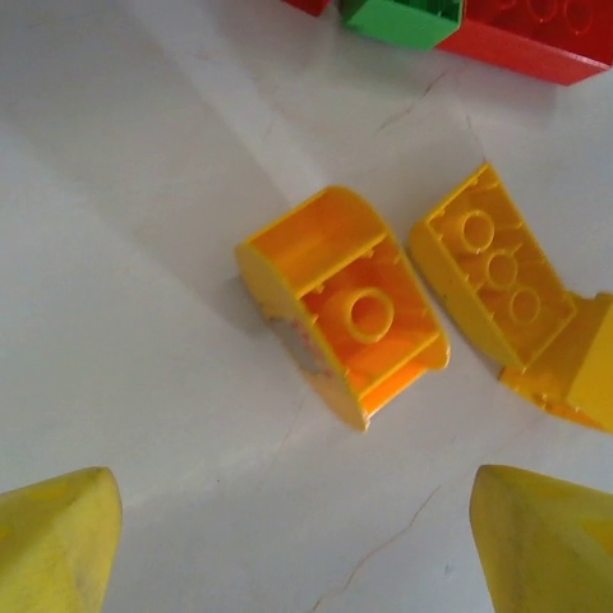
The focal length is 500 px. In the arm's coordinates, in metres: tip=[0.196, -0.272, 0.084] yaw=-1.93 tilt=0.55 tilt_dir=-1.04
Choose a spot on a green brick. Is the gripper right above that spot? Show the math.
Green brick: pixel (418, 24)
Where the gripper would land: (216, 414)
Gap right in the picture ≈ 0.059 m
Gap up in the picture ≈ 0.119 m
Picture right, in the arm's axes = (cos(yaw), sin(yaw)) = (cos(-1.93), sin(-1.93)) = (-0.352, -0.936)
Picture up, in the arm's axes = (-sin(yaw), cos(yaw)) = (0.936, -0.352)
Move = gap right × picture right + gap up × picture up = 0.059 × (-0.352, -0.936) + 0.119 × (0.936, -0.352) = (0.091, -0.097) m
New position = tip + move = (0.196, -0.272) + (0.091, -0.097) = (0.287, -0.369) m
Distance to move = √(0.091² + (-0.097)²) = 0.133 m
Lined up (within 0.02 m)? 0.133 ≥ 0.02, so no
